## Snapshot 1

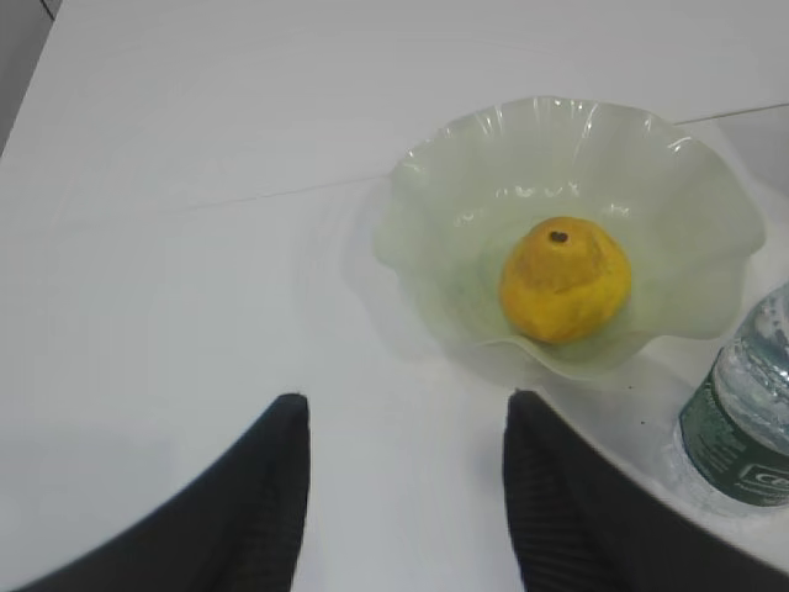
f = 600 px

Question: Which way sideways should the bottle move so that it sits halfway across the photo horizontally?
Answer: left

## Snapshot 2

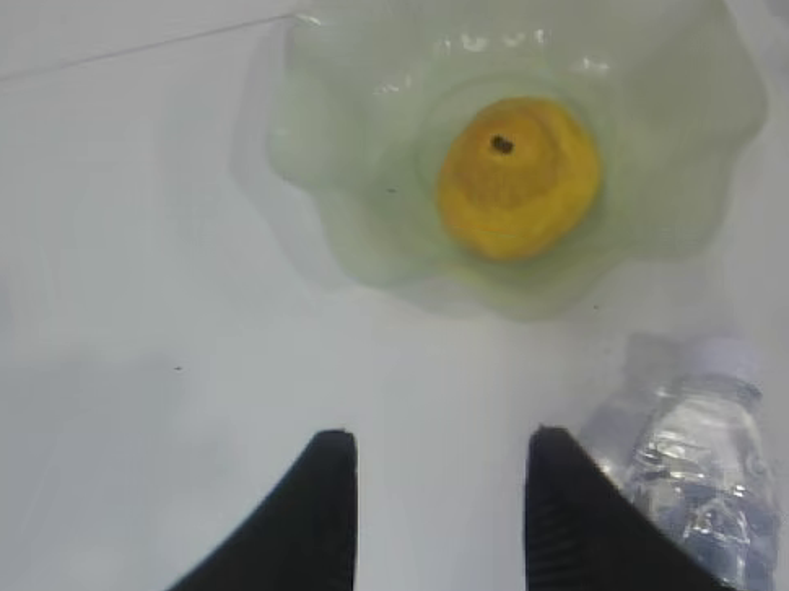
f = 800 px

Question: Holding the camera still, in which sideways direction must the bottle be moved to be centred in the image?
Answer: left

